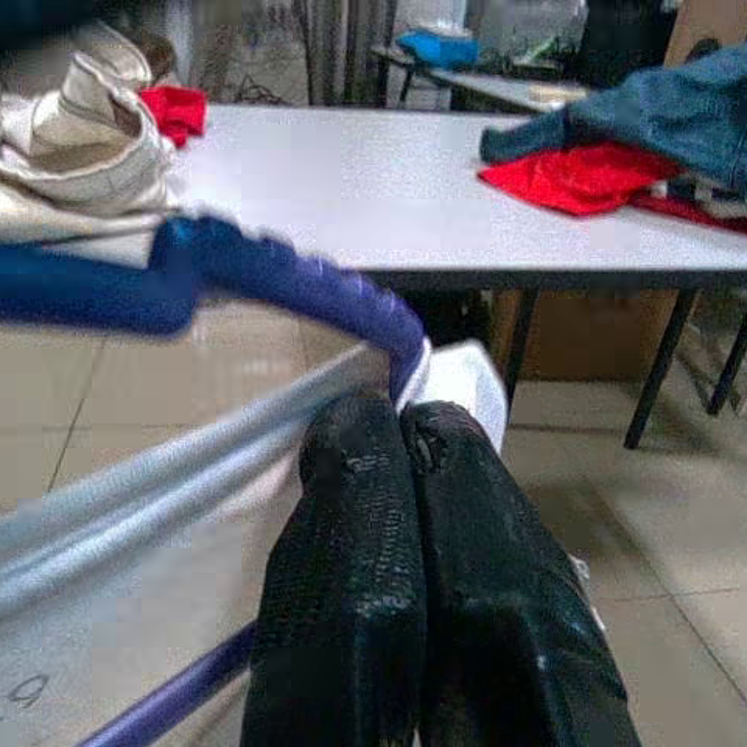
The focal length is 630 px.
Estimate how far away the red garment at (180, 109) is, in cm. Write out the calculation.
Actual span ≈ 6.0 cm
Endpoints: (167, 86), (196, 136)
Span in pixels = √((196 − 167)² + (136 − 86)²) = 58 px
Depth = focal length × actual span ÷ span in pixels = 630 × 6.0 ÷ 58 = 65.2 cm
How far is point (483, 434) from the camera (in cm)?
8.2
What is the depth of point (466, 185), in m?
0.65
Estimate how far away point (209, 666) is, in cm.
8.4
